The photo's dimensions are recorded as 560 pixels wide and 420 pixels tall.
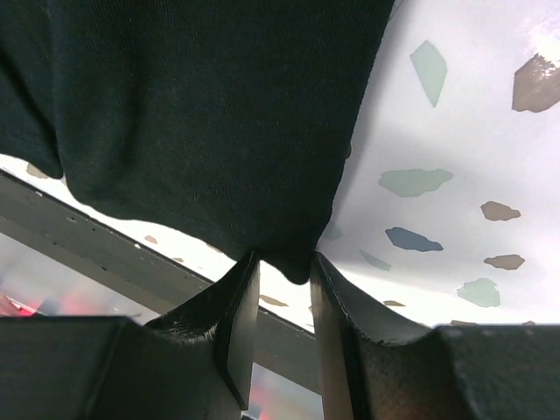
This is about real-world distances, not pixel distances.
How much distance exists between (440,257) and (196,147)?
0.09 m

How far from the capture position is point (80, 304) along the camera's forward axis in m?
0.40

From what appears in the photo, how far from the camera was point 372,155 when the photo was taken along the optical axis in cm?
10.0

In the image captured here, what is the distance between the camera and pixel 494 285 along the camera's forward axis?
124 mm

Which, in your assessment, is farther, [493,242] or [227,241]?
[227,241]

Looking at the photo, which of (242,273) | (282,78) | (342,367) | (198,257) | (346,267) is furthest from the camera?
(198,257)

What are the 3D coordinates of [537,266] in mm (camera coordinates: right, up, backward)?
(80, -16, -109)

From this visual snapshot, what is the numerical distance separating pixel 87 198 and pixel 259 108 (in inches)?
4.33

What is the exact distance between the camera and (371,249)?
0.13m

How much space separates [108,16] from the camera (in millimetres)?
87

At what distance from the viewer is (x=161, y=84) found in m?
0.10

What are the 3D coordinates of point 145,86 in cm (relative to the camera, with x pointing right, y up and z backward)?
(-4.3, 3.9, -10.4)

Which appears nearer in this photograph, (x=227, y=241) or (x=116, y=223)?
(x=227, y=241)

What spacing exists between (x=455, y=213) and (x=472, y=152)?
0.02 metres

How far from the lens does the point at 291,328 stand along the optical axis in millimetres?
227

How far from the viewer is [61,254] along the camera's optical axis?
268 millimetres

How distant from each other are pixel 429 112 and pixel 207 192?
8.2cm

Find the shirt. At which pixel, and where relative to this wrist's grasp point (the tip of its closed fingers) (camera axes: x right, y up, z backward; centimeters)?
(201, 105), offset (-2.4, 5.1, 4.7)
